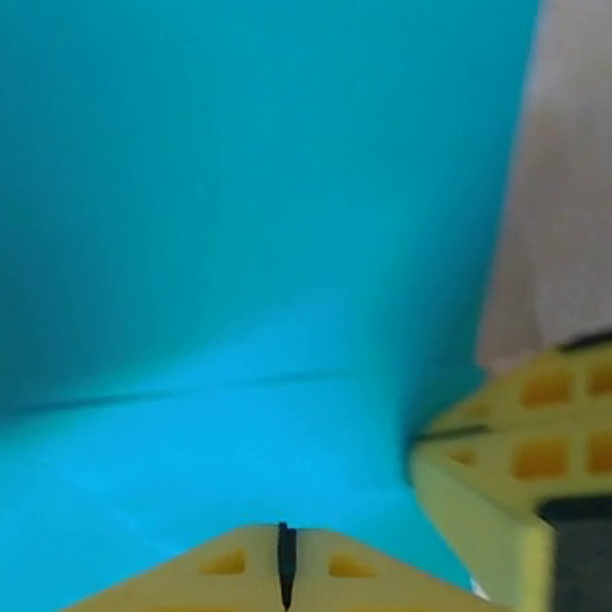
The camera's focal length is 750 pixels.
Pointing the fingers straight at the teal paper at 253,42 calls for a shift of 6 millimetres left and 57 millimetres up.
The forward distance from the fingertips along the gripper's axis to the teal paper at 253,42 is 50 millimetres.
